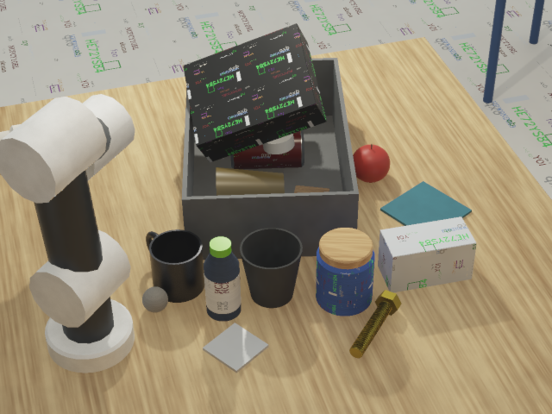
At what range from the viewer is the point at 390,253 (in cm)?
158.9

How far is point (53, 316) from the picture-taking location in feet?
4.814

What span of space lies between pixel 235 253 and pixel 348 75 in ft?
1.822

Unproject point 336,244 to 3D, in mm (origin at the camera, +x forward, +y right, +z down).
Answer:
(1547, 86, 53)

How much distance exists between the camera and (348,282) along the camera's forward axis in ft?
5.044

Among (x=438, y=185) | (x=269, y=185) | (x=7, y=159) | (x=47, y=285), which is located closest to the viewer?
(x=7, y=159)

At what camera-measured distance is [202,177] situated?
1841mm

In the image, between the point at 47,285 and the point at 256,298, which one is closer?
the point at 47,285

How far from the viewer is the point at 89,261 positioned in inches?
55.99

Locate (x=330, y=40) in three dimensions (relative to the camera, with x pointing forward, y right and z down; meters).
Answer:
(3.478, 0.173, -0.525)

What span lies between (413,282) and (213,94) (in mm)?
448

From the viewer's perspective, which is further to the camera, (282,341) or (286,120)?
(286,120)

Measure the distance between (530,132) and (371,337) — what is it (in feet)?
5.597

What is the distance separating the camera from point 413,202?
5.844 feet

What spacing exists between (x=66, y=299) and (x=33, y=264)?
275mm

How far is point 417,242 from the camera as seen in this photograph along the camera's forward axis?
1601mm

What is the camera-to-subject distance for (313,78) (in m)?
1.754
